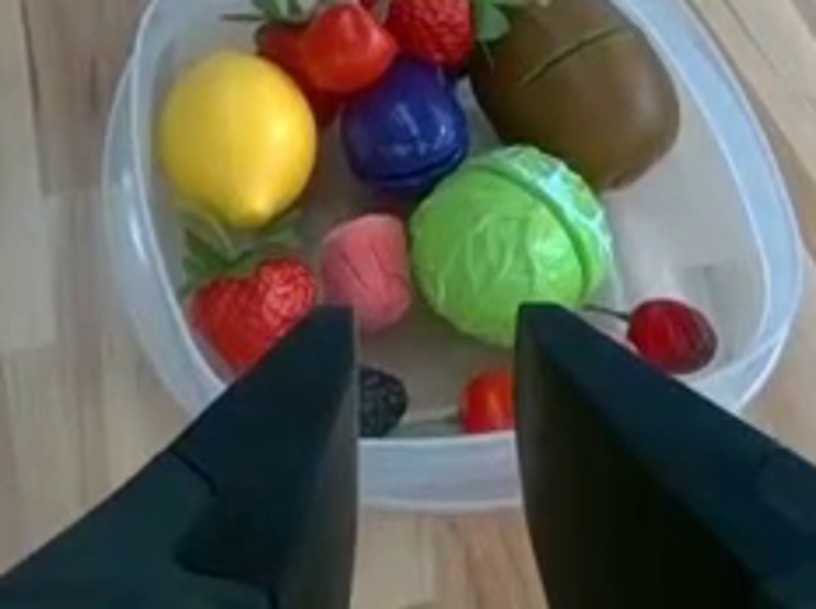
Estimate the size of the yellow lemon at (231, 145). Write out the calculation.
True size: about 4.4 cm
Edge pixels: (200, 209), (272, 65)
Apparent size = sqrt((272 - 200)^2 + (209 - 65)^2) = 161 px
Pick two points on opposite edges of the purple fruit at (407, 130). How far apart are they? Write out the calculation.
True size: about 3.6 cm
Edge pixels: (358, 176), (454, 89)
Apparent size = sqrt((454 - 358)^2 + (176 - 89)^2) = 130 px
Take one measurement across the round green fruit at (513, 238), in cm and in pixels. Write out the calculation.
True size: about 5.1 cm
Edge pixels: (423, 290), (593, 194)
Apparent size = sqrt((593 - 423)^2 + (290 - 194)^2) = 195 px
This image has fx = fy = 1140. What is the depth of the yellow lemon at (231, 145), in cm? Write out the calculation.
Distance = focal length * true size / apparent size = 1140 * 4.4 / 161 = 31.2 cm
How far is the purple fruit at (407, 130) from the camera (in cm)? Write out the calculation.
Distance = focal length * true size / apparent size = 1140 * 3.6 / 130 = 31.6 cm
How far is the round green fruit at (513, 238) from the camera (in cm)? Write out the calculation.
Distance = focal length * true size / apparent size = 1140 * 5.1 / 195 = 29.8 cm
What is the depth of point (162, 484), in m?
0.070
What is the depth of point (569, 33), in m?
0.315
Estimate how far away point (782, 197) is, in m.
0.350
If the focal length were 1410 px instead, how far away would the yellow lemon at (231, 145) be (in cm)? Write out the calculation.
Distance = focal length * true size / apparent size = 1410 * 4.4 / 161 = 38.5 cm
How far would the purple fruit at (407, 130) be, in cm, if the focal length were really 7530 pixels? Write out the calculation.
Distance = focal length * true size / apparent size = 7530 * 3.6 / 130 = 208.5 cm
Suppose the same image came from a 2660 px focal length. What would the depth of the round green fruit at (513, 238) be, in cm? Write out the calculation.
Distance = focal length * true size / apparent size = 2660 * 5.1 / 195 = 69.6 cm
